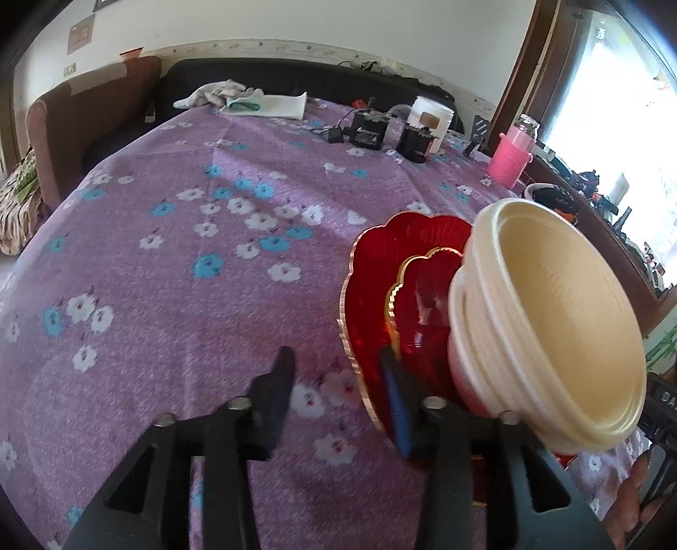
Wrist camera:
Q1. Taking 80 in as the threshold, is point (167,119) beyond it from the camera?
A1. no

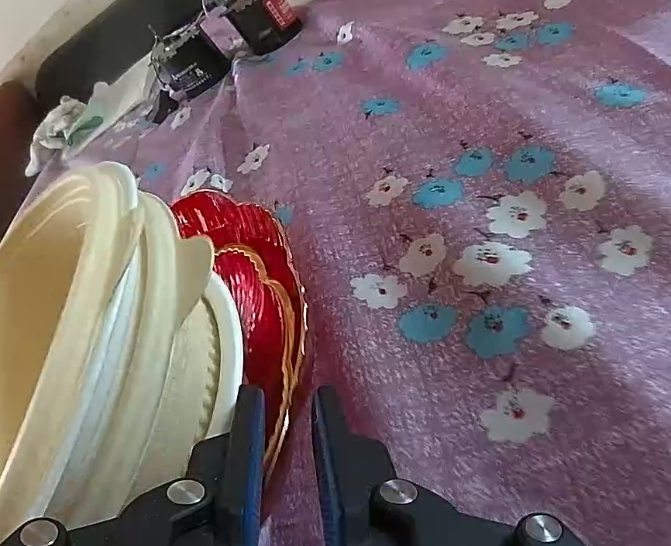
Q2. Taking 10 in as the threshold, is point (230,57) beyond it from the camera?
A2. yes

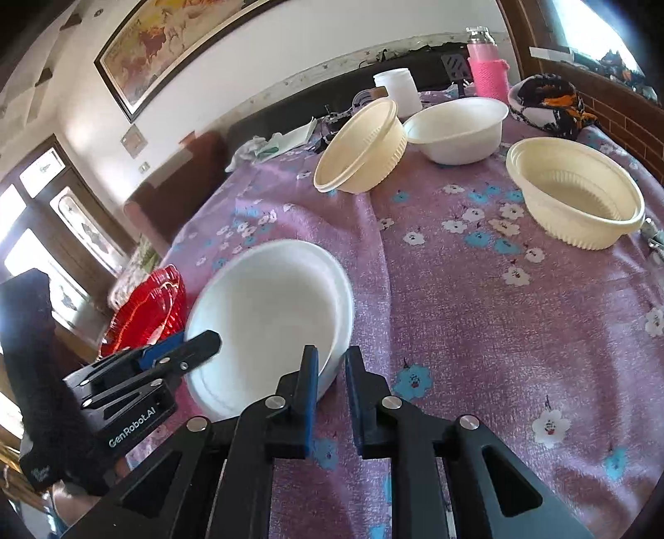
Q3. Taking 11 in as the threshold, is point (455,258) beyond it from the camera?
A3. no

